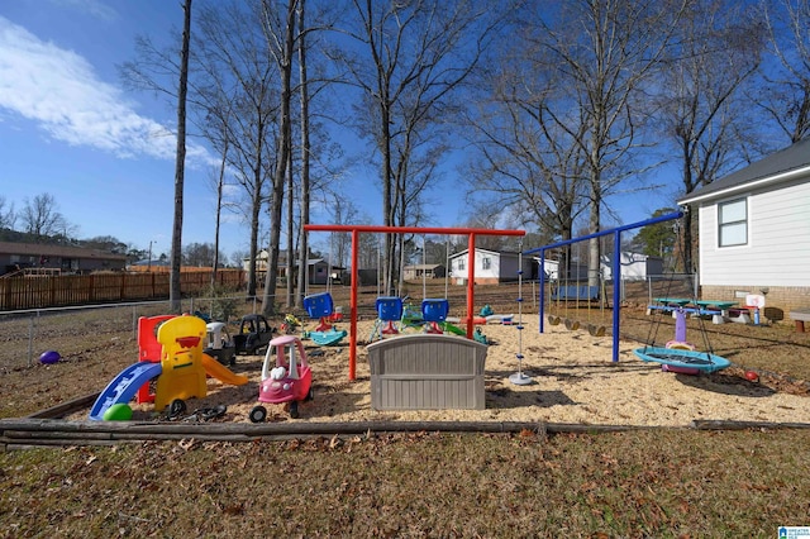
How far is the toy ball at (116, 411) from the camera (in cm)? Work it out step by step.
Endpoints: (104, 413), (133, 413)
True size: about 34.1 cm
Size in the image = 133 - 104 = 29 px
Focal length: about 340 px
Depth = focal length * true size / size in the image = 340 * 34.1 / 29 = 399.8 cm
